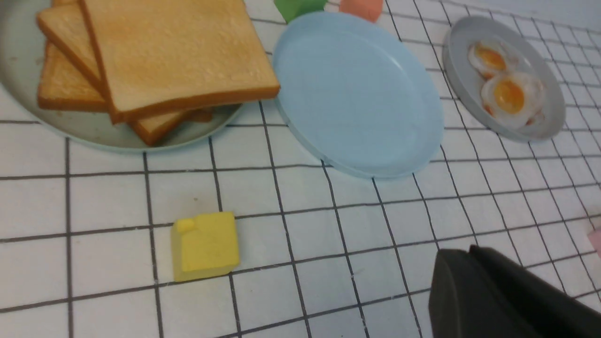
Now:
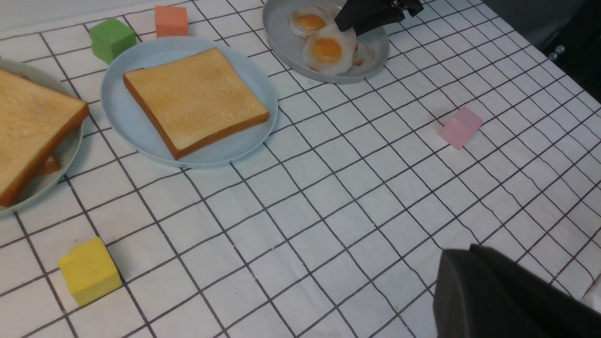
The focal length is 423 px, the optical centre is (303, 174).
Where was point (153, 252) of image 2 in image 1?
[270, 247]
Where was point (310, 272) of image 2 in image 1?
out of view
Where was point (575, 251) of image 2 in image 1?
out of view
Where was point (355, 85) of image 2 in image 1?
[517, 144]
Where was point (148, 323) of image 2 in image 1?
[240, 333]
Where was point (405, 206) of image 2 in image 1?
hidden
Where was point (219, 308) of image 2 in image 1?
out of view
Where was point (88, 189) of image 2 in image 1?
[225, 146]
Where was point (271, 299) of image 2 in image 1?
out of view
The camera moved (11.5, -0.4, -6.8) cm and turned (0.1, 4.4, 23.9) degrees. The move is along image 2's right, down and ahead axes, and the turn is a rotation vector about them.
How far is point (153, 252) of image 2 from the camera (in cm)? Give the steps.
Match in image 1: (270, 247)
Lens distortion: small
With the camera's turn undone = (270, 247) rotated by (-0.1, -4.4, -23.9) degrees = (271, 262)
Disparity in x = 271 - 153 = 118 px
Pixels from centre = 271 - 303 = -32 px
Depth = (focal length * move right - pixels from centre * move ahead) / disparity = (423 * 11.5 - (-32) * (-6.8)) / 118 = (4864.5 - 217.6) / 118 = 4646.9 / 118 = 39.4 cm
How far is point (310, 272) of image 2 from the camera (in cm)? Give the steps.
Match in image 1: out of view, so can't triangulate
Depth by eye ~ 42.6 cm
